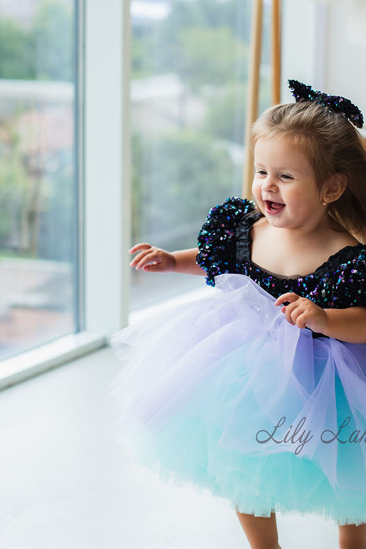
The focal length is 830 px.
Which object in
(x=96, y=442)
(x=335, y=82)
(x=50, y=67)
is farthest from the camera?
(x=335, y=82)

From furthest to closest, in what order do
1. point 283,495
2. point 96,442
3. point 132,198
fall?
point 132,198 > point 96,442 > point 283,495

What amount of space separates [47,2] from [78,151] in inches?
17.6

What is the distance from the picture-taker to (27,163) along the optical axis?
2.45 m

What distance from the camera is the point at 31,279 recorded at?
8.32 feet

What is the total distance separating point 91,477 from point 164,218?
160 cm

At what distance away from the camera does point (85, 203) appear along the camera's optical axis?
2533 millimetres

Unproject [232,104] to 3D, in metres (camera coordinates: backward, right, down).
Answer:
(-3.47, 0.21, -0.72)

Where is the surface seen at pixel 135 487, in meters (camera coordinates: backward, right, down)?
(-1.75, -0.10, 0.44)

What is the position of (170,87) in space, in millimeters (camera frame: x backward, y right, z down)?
(-3172, -48, -721)

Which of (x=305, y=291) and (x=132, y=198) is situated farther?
(x=132, y=198)

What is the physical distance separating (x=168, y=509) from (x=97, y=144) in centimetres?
119

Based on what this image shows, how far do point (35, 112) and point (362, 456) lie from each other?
5.24 feet

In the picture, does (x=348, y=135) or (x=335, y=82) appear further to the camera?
(x=335, y=82)

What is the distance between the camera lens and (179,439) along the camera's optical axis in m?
1.23

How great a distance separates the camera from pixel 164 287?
3.23m

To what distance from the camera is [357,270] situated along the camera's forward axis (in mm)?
1280

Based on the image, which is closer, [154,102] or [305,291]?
[305,291]

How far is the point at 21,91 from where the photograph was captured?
2361mm

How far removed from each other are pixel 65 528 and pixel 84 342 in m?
0.99

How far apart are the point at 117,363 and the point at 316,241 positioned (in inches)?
45.7

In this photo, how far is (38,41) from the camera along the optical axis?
238 centimetres

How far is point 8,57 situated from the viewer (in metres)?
2.30
